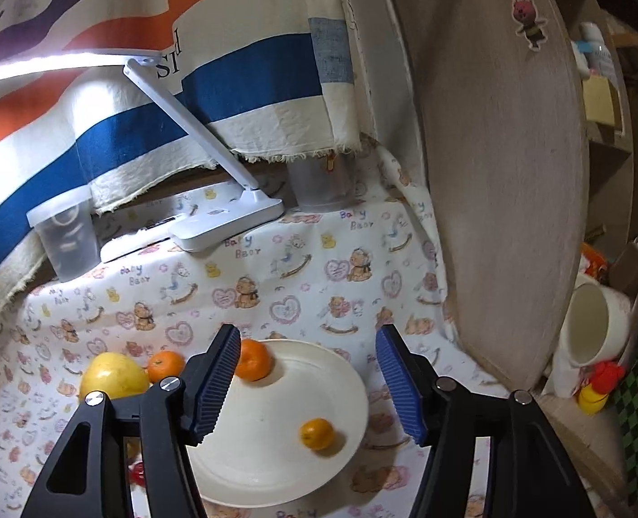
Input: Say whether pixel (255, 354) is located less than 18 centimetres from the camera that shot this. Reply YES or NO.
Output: NO
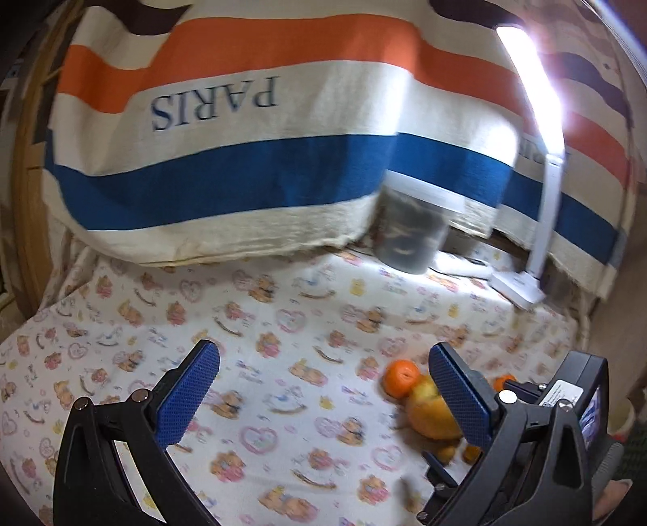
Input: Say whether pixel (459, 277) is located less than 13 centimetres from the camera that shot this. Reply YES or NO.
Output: NO
